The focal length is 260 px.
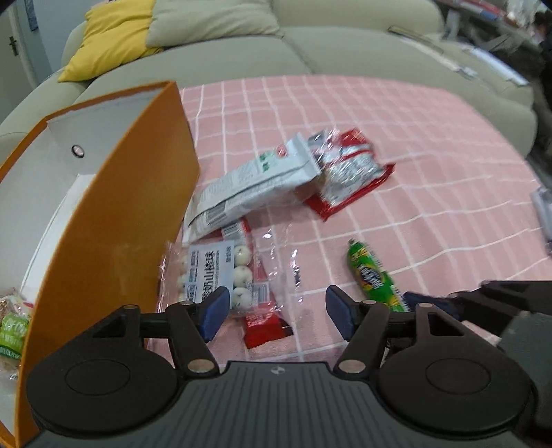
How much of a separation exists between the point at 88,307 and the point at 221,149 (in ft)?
0.819

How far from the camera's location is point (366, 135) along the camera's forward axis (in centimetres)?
32.8

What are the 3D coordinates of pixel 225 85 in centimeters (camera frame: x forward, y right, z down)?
(43.6, -10.1, -28.3)

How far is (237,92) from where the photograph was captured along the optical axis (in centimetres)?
41.1

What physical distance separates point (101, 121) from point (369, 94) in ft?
1.430

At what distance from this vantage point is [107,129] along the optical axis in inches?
9.35

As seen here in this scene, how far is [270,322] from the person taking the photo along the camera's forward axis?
179 mm

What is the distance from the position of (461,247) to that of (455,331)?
20.5 cm

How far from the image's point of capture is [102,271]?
5.08 inches

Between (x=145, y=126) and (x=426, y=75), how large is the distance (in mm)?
714

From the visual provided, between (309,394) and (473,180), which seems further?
(473,180)

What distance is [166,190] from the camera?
0.689 ft

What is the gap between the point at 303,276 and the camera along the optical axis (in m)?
0.215

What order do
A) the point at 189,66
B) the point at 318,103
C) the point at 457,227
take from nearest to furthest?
the point at 457,227 < the point at 318,103 < the point at 189,66

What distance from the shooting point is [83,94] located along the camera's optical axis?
56.6 cm

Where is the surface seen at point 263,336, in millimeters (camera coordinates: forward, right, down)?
(181, -10, 79)

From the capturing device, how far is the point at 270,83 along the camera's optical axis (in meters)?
0.429

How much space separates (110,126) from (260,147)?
0.189 metres

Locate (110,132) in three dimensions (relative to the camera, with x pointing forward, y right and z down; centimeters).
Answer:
(24.2, -19.8, -11.7)

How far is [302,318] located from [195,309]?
0.370 feet

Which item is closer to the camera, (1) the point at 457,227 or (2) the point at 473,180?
(1) the point at 457,227

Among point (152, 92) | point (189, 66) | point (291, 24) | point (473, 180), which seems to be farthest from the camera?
point (291, 24)
